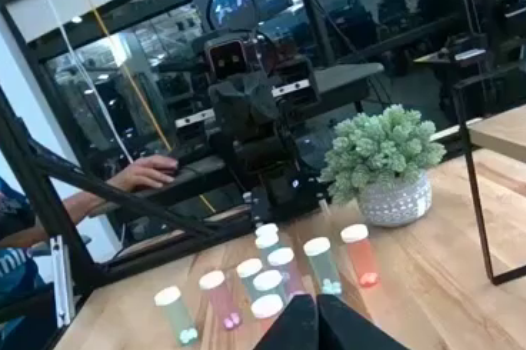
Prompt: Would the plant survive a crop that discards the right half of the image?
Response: No

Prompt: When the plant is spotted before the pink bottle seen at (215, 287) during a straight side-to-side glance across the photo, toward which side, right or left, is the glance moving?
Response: Left

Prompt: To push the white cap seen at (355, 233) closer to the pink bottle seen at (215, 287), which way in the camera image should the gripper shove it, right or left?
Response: Left

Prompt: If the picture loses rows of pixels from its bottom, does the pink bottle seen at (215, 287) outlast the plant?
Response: No

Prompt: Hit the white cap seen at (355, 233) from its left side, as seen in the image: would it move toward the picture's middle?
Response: No

